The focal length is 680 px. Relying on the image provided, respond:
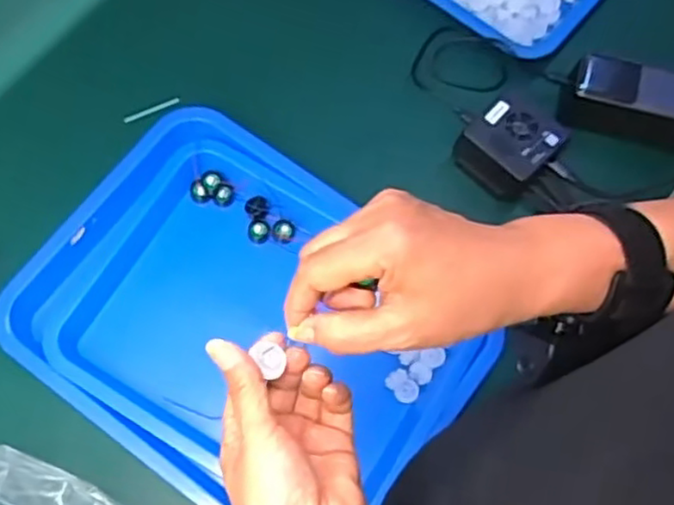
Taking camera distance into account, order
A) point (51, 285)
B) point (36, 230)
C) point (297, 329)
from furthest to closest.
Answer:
1. point (36, 230)
2. point (51, 285)
3. point (297, 329)

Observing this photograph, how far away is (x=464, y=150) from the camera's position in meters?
0.69

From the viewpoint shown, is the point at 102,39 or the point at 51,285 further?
the point at 102,39

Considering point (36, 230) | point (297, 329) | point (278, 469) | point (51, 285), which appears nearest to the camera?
point (278, 469)

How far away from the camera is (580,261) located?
1.138 feet

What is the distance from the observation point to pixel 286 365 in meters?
0.36

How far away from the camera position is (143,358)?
59.3 cm

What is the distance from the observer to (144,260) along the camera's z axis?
63.4 centimetres

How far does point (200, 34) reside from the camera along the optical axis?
0.84m

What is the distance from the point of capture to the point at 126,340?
60.1 centimetres

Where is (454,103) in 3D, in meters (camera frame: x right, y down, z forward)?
(0.116, -0.147, 0.746)

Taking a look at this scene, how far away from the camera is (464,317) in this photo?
1.097 ft

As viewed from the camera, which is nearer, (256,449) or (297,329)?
(256,449)

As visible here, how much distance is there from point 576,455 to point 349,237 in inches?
5.62

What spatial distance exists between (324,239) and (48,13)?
25.37 inches

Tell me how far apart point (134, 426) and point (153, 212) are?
0.21 m

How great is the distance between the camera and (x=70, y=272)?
600 mm

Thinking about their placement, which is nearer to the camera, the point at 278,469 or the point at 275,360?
the point at 278,469

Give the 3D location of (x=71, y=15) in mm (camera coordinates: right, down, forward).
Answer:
(-326, -283, 834)

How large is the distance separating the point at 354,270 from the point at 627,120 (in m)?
0.49

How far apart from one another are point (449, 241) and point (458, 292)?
0.079ft

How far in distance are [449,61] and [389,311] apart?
1.546ft

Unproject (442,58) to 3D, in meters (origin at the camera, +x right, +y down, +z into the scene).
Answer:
(0.101, -0.192, 0.742)
